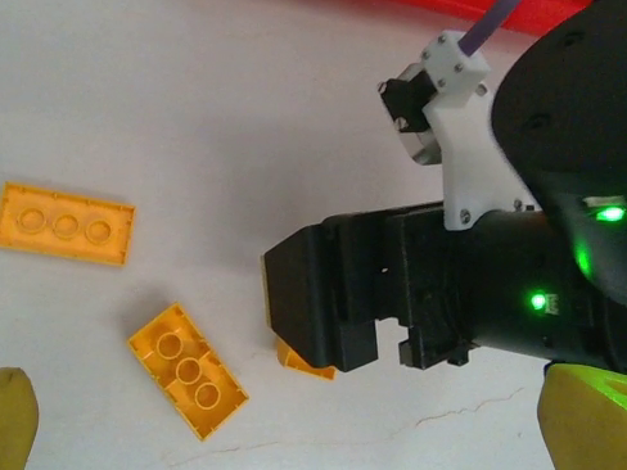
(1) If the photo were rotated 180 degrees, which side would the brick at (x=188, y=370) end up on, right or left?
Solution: Right
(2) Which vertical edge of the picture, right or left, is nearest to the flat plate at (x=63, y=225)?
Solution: Left
